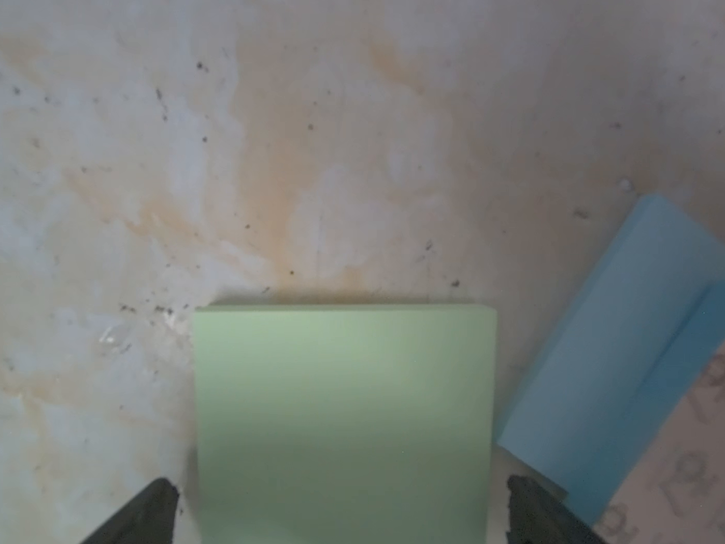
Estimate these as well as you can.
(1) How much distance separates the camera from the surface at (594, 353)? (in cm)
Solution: It's 10.1 centimetres away.
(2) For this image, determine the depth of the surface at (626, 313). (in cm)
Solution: Roughly 10.0 centimetres from the viewpoint.
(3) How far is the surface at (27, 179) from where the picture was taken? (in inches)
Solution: Roughly 3.4 inches from the viewpoint.
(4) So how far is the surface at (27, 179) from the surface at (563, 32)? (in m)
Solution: They're about 0.145 metres apart.
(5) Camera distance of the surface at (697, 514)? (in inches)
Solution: Depth: 3.6 inches.
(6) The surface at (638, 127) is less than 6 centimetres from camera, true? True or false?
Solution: False
